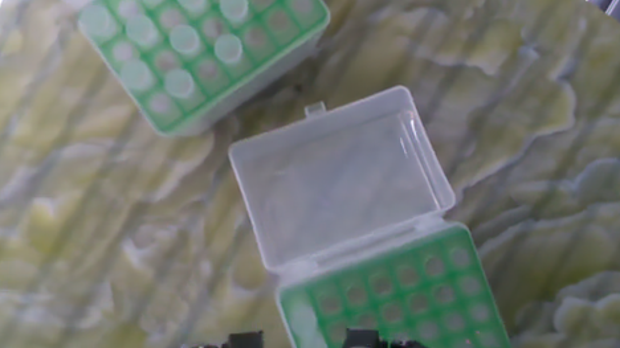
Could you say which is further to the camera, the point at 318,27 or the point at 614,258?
the point at 614,258

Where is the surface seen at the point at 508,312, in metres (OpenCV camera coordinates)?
(0.164, 0.115, 0.496)

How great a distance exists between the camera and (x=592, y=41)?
49.1 centimetres

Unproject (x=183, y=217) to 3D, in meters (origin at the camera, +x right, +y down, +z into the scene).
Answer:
(-0.102, 0.035, 0.482)

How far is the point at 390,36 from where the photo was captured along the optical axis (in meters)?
0.483

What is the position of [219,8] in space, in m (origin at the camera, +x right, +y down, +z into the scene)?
(-0.052, -0.094, 0.341)

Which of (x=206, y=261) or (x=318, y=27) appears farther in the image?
(x=206, y=261)

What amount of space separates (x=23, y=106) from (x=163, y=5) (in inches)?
7.85

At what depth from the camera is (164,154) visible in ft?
1.572

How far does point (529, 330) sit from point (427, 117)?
0.644 feet

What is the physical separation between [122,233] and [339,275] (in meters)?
0.208

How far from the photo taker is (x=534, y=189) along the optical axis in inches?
19.40

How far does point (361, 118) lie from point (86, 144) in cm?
22.2

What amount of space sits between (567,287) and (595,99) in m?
0.157

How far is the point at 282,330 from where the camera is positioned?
490 mm

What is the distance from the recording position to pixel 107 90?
18.70 inches

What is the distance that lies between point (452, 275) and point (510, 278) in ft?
0.527

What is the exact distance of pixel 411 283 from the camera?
14.08 inches

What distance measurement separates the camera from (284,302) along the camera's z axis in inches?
14.14

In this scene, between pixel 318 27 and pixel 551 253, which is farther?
pixel 551 253

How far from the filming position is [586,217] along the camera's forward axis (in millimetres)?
496
